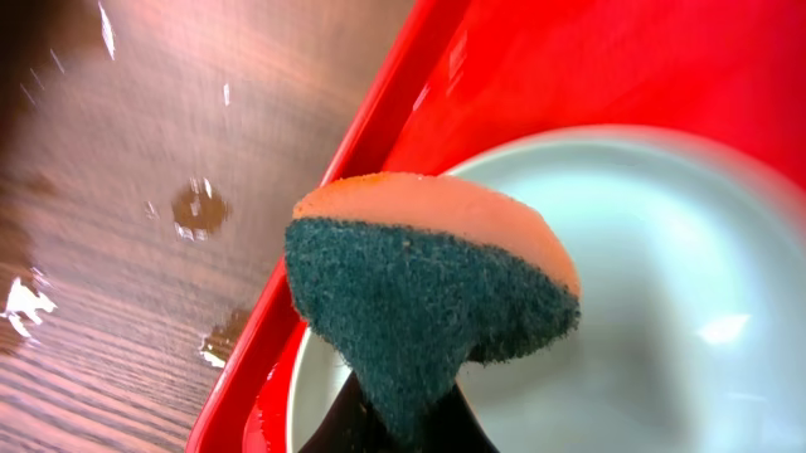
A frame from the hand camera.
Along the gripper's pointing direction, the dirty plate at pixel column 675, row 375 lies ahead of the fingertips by 3.9 cm.
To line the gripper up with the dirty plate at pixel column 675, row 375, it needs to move 10.1 cm to the right.
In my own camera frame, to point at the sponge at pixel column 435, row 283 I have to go up.
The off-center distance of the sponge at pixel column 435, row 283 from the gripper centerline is 0.6 cm to the right.
